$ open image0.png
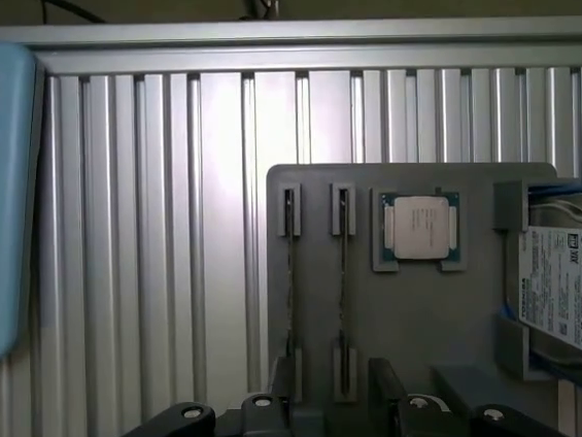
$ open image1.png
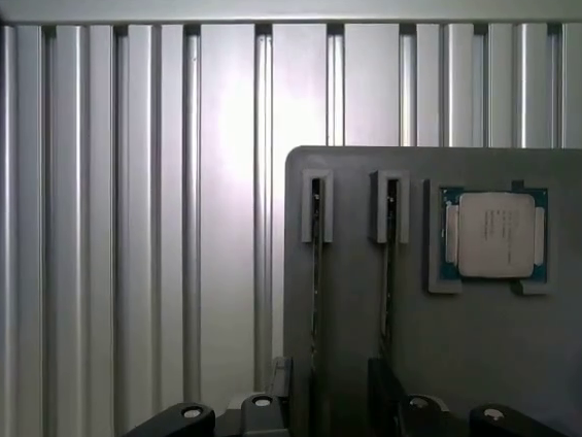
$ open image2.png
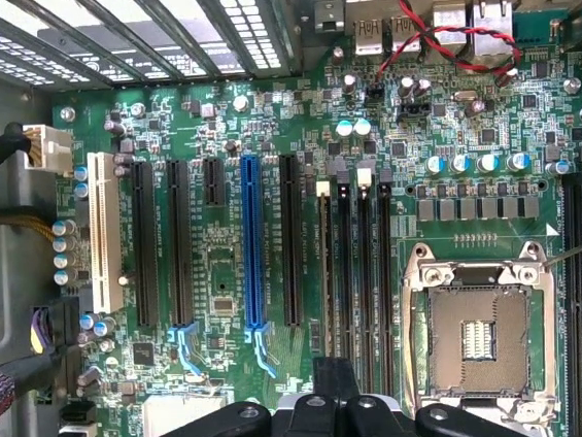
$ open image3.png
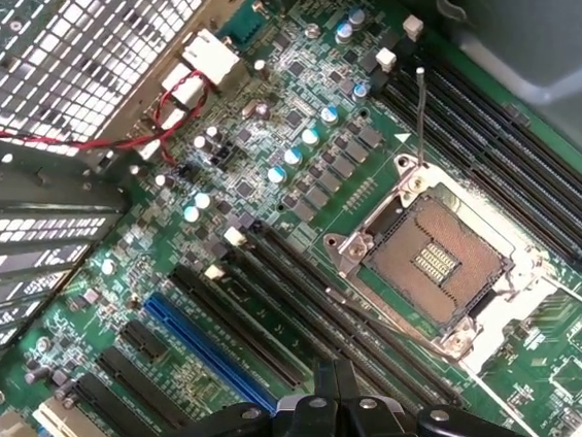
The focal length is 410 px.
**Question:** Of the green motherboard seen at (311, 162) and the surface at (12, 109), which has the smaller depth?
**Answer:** surface at (12, 109)

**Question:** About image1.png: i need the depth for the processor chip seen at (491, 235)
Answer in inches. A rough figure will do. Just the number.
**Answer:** 8

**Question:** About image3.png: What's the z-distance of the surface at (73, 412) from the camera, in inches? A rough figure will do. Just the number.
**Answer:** 9

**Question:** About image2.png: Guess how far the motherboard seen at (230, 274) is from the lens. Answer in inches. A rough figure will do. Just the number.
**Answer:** 9

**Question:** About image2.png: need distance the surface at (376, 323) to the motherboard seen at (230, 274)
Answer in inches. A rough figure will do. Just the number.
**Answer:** 3

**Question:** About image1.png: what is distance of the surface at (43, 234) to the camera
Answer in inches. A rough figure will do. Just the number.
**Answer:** 9

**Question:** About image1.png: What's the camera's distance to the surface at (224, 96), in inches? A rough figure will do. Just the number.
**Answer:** 9

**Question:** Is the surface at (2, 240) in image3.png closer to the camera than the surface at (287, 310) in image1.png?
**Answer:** Yes

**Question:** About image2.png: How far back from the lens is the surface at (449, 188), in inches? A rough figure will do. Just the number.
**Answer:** 8

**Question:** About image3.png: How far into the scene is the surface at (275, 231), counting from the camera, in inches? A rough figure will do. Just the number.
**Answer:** 9

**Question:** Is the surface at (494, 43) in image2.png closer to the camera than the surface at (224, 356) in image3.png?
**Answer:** Yes

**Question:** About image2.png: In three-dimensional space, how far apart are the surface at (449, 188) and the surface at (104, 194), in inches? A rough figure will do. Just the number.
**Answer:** 7

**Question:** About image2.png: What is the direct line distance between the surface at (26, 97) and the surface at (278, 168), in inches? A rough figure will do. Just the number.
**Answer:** 6

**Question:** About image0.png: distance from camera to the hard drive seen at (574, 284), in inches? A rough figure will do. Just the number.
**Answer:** 8

